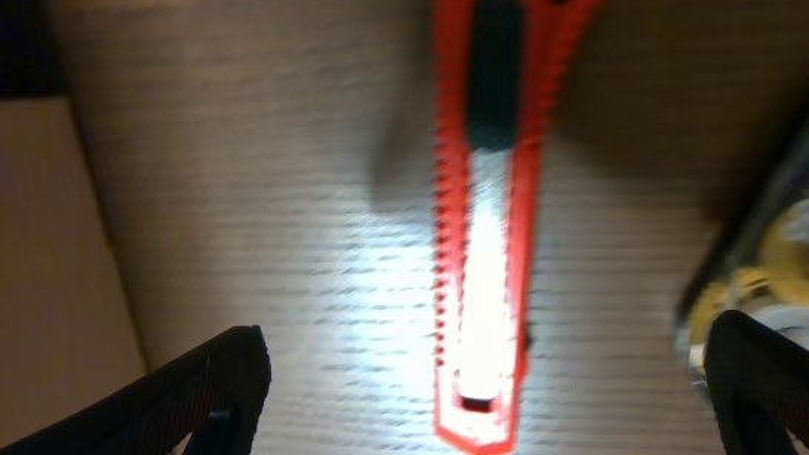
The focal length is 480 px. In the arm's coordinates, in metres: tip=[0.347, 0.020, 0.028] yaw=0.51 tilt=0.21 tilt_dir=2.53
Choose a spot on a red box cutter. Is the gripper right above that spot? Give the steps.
Red box cutter: at (497, 188)
Going straight down, the gripper lands at: (482, 284)
Offset right in the image ≈ 0.003 m
Offset up in the image ≈ 0.027 m
Image right, in the arm's axes = (cos(yaw), sin(yaw)) = (cos(0.51), sin(0.51)) = (0.873, 0.488)
Image up, in the arm's axes = (-sin(yaw), cos(yaw)) = (-0.488, 0.873)
Move = offset right × image right + offset up × image up = 0.003 × (0.873, 0.488) + 0.027 × (-0.488, 0.873) = (-0.011, 0.025) m
New position = tip + move = (0.347, 0.020) + (-0.011, 0.025) = (0.336, 0.045) m
Length of the move = √((-0.011)² + 0.025²) = 0.027 m
Lined up (within 0.02 m)? 0.027 ≥ 0.02, so no
